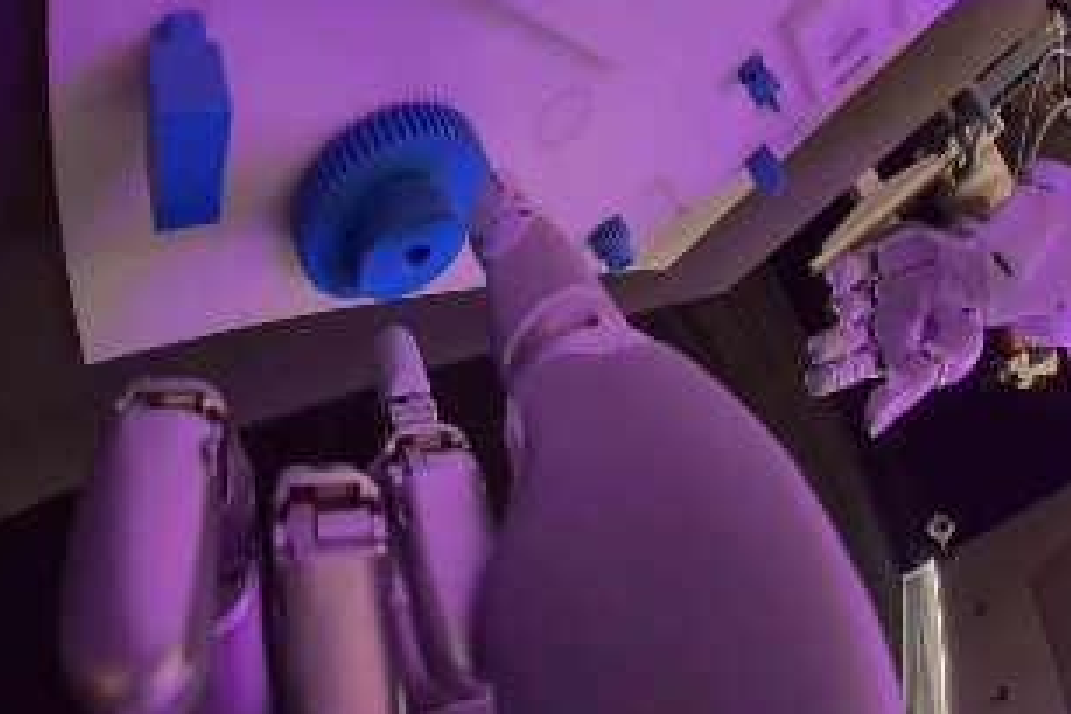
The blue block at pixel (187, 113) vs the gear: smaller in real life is the blue block.
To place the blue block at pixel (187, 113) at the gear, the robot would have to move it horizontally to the right in the image.
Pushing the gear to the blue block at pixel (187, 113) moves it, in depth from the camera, closer
